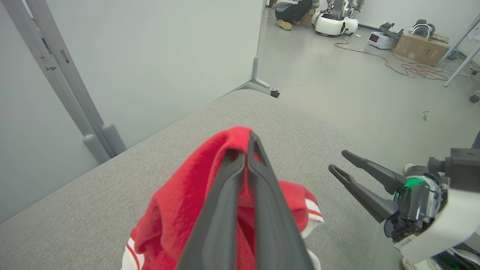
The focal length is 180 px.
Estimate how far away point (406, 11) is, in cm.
211.9
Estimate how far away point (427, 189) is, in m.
0.19
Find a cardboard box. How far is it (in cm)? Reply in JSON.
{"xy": [424, 51], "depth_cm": 184.7}
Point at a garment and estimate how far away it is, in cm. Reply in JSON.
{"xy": [292, 14], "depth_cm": 233.1}
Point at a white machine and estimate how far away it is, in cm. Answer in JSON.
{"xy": [380, 40], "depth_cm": 212.6}
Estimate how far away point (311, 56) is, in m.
1.84
